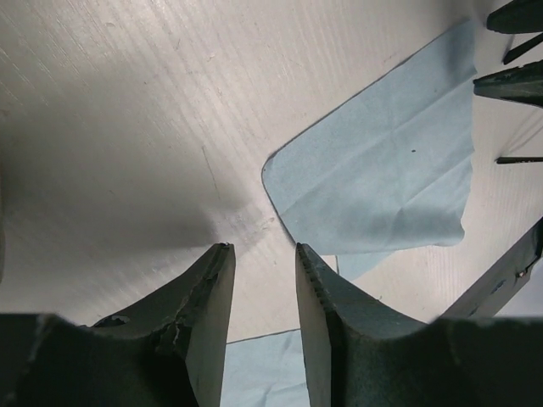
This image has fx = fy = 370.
The spot at (344, 307) lies at roughly 0.08 m from the camera.
From the viewpoint of this photo, the spot at (517, 215) is 0.35 m away.
The estimated depth of the spot at (473, 125) from the camera is 0.23 m.
The camera depth at the spot at (428, 234) is 0.25 m.
The camera is separated from the spot at (97, 73) by 0.10 m.
The spot at (136, 165) has a depth from the camera of 0.12 m.
